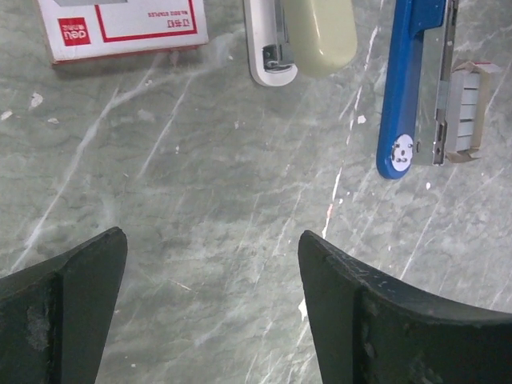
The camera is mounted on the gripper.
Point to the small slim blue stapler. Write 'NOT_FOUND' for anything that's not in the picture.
(402, 80)
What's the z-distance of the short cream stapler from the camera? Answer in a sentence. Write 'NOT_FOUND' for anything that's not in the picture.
From the lens, the short cream stapler is about 0.151 meters away.
